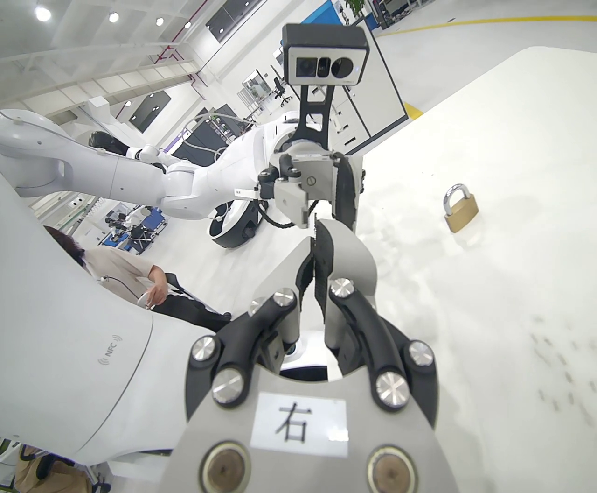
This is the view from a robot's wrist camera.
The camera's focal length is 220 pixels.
Query: Identify the one closer to the camera: pixel x=499, y=279 or the padlock @ x=461, y=208. Reply in plain English.
Result: Pixel x=499, y=279 is in front.
Query: quick q: pixel x=465, y=32 under 1700 mm from the cam? Write 1 for yes and 0 for no.
Result: 0
Query: Give me the depth of pixel x=418, y=256. A rough figure will do. Reply in plain English.
Result: Approximately 305 mm.
Query: Is the camera more than 500 mm away from pixel x=108, y=323? Write 1 for yes and 0 for no.
Result: 0
Query: As seen in the photo, which lies farther from the camera: pixel x=387, y=140 or pixel x=404, y=304? Reply in plain English.
Result: That would be pixel x=387, y=140.
